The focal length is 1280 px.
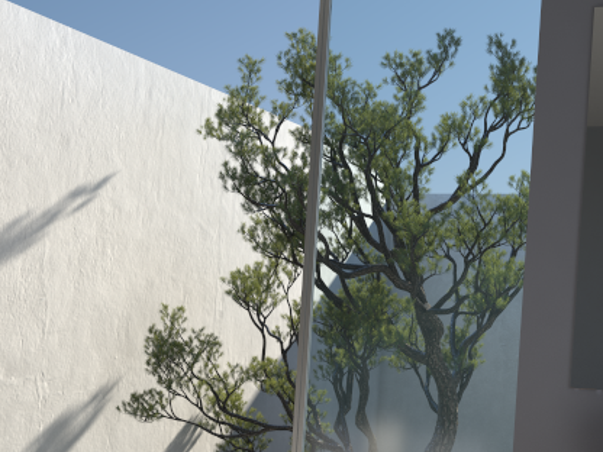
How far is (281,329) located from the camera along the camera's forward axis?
9.44 m

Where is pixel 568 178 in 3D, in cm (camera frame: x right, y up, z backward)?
(89, 16, -429)

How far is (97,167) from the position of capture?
7.49 m

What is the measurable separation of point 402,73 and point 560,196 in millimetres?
816

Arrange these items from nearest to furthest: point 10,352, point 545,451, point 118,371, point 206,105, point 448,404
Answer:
point 545,451, point 448,404, point 10,352, point 118,371, point 206,105

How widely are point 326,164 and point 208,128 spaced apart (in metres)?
3.32

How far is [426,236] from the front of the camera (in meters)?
4.63

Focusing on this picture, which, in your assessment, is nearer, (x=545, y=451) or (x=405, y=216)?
(x=545, y=451)

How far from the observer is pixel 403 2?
4792 millimetres

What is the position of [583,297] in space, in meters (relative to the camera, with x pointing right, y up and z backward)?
(0.93, -0.24, -4.20)

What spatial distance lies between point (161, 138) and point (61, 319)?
1.45 m

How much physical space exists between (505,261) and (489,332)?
26cm

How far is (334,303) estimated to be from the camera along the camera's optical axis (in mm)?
4767

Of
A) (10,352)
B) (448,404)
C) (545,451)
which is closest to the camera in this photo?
(545,451)

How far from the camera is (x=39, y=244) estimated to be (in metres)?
7.03

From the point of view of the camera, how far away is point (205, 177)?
8.50m

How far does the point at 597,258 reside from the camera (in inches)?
165

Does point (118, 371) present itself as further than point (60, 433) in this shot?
Yes

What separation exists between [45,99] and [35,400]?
1623 millimetres

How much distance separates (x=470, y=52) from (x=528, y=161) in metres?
0.46

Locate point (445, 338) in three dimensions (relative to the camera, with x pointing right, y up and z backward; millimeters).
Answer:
(515, -400, -4547)

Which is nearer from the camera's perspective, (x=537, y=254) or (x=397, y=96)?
(x=537, y=254)

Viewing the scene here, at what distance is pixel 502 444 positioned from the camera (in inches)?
173
